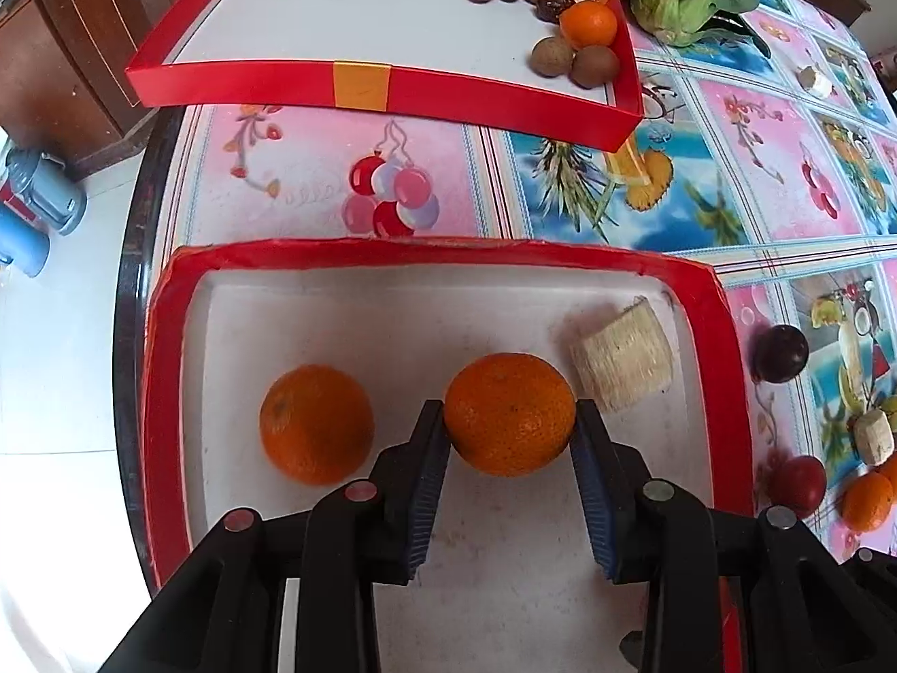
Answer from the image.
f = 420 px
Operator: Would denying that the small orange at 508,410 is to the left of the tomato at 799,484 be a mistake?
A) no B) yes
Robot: B
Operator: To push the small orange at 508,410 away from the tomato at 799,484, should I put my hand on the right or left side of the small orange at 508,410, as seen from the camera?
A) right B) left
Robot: A
